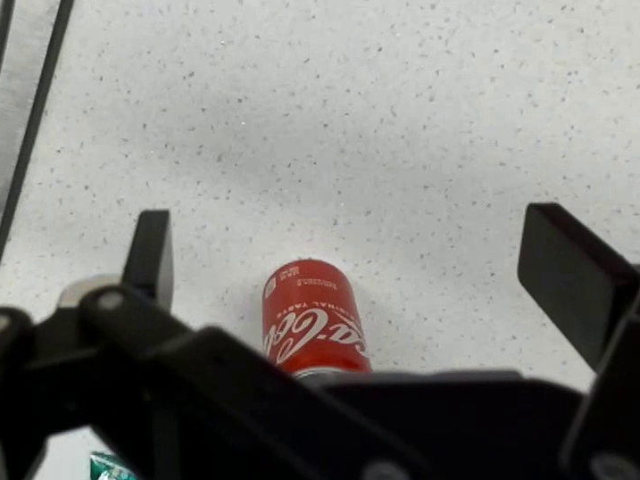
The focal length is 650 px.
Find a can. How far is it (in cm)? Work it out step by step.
Pixel: (311, 317)
Edges: (261, 318), (358, 314)
Size in pixels = √((358 − 261)² + (318 − 314)²) = 97 px
Actual size ≈ 5.4 cm
Distance = focal length × actual size / size in pixels = 650 × 5.4 / 97 = 36.2 cm
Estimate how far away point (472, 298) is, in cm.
40.4
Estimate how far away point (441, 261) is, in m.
0.396
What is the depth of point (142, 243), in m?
0.139
